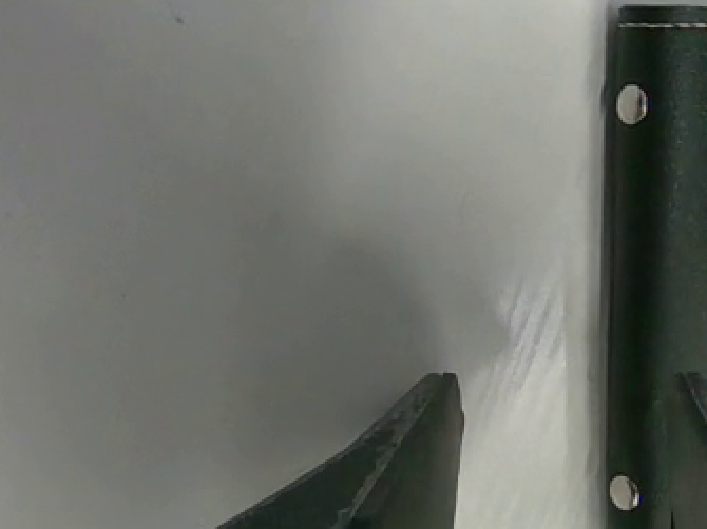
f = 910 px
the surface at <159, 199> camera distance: 0.13 m
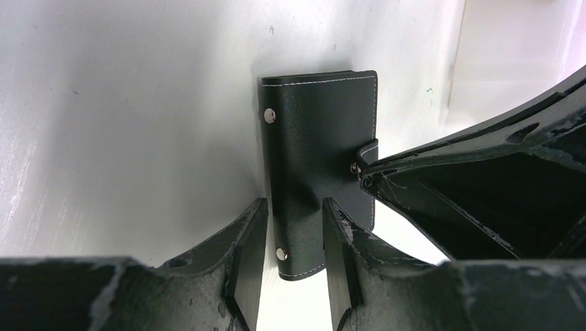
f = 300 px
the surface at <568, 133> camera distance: 0.08 m
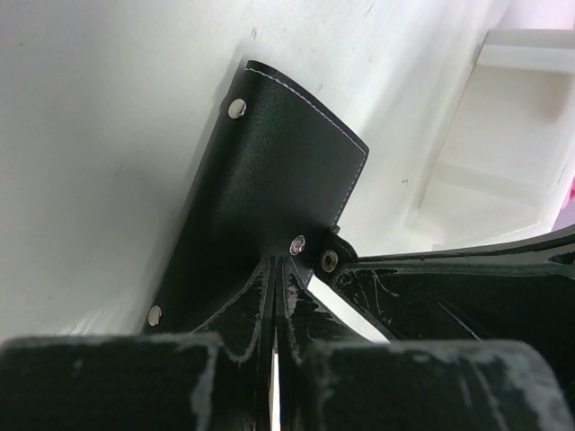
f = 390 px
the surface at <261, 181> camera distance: 0.14 m
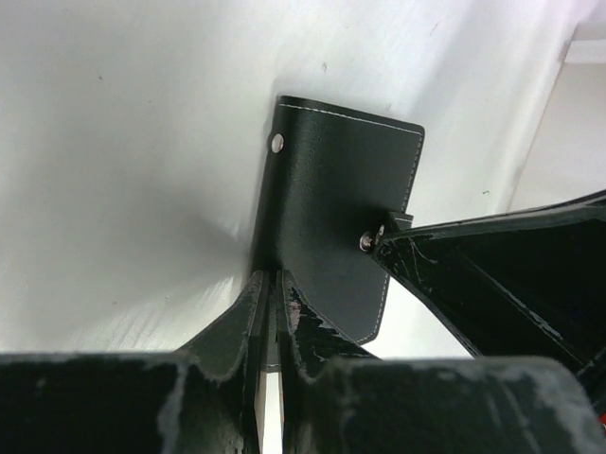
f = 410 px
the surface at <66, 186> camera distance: 0.11 m
